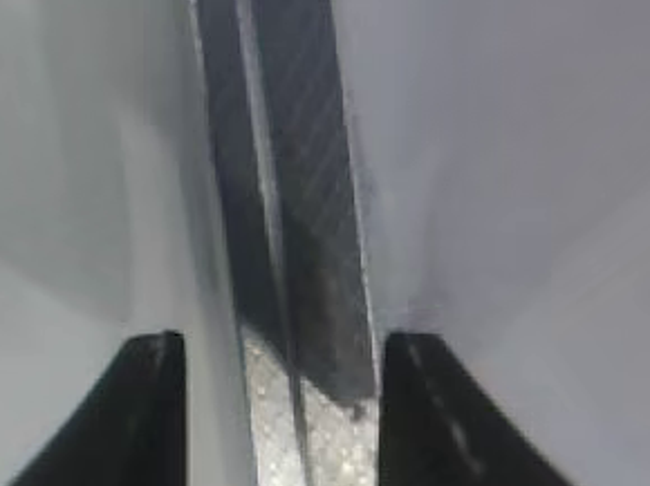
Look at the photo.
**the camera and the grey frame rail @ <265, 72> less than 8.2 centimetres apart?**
no

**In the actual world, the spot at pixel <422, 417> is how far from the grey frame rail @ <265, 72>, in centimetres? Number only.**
4.4

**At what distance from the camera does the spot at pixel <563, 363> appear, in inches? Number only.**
5.6

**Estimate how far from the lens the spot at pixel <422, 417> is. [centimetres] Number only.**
9.9

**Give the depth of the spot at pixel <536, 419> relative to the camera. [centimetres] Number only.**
14.5

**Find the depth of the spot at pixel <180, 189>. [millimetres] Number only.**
127

